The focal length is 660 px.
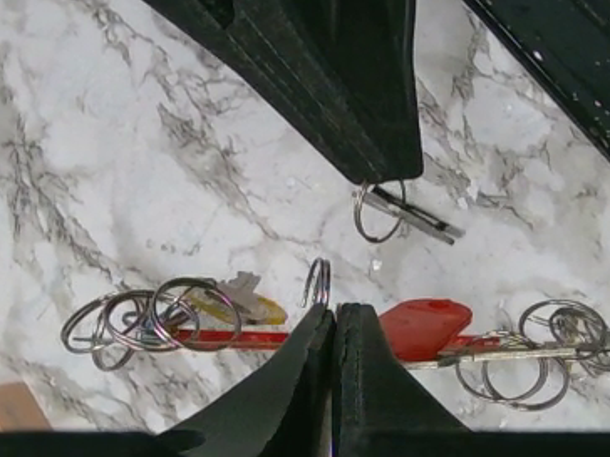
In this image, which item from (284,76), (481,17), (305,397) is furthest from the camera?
(481,17)

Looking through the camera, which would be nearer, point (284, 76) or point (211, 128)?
point (284, 76)

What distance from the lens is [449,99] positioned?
416 mm

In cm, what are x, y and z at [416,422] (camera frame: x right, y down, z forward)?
(1.4, 2.4, 7.9)

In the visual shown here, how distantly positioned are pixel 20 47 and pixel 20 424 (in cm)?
28.6

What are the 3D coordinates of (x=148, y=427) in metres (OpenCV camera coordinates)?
(-0.109, 0.140, 0.470)

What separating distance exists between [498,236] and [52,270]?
0.327 metres

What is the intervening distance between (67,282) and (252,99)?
7.60 inches

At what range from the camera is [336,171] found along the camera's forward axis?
43.9 cm

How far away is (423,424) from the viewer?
78 mm

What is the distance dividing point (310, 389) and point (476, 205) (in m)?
0.328

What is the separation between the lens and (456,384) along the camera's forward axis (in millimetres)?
400

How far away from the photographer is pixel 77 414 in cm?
49.0

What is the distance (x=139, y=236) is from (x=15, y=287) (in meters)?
0.112

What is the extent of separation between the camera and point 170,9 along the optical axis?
13.6 cm

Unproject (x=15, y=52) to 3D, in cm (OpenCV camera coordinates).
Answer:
(-22.5, -13.8, 53.8)

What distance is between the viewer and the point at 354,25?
140 millimetres

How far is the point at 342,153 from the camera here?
0.146 m

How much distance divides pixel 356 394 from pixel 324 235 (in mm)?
347

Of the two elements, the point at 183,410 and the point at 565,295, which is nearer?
the point at 565,295

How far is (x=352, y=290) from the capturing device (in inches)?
16.83

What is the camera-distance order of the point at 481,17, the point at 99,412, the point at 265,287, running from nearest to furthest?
the point at 481,17
the point at 265,287
the point at 99,412

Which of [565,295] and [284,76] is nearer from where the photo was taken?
[284,76]
